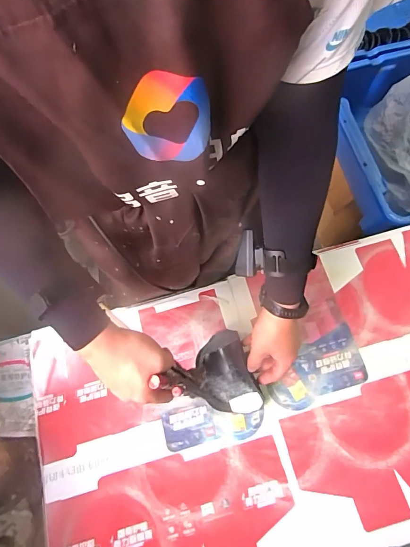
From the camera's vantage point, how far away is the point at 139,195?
12.63 inches

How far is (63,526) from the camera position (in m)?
0.619

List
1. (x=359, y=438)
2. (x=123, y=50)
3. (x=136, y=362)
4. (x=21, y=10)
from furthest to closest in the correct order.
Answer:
(x=359, y=438) > (x=136, y=362) > (x=123, y=50) > (x=21, y=10)

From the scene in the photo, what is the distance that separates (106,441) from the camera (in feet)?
2.101

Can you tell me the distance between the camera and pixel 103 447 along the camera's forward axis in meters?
0.637

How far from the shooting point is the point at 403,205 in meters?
0.866

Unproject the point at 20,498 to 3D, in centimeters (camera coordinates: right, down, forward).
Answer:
(-31.1, 37.0, 62.6)

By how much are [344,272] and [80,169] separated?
56.1cm

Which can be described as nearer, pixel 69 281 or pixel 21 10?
pixel 21 10

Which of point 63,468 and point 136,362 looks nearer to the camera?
point 136,362

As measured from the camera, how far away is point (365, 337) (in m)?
0.673

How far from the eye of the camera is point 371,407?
0.637m

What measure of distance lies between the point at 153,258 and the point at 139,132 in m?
0.229

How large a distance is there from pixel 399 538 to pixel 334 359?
267 millimetres

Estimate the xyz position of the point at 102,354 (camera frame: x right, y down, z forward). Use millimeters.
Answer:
(-116, 88, 405)

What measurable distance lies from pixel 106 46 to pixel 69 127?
6.1 centimetres

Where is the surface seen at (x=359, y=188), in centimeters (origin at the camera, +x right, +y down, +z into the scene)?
(38.7, -21.9, 86.9)

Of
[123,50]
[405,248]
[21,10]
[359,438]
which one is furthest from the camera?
[405,248]

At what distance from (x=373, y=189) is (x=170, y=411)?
63.7cm

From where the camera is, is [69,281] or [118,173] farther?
[69,281]

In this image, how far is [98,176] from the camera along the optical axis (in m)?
0.293

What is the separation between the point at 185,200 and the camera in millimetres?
413

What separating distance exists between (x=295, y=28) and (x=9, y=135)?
0.219 m
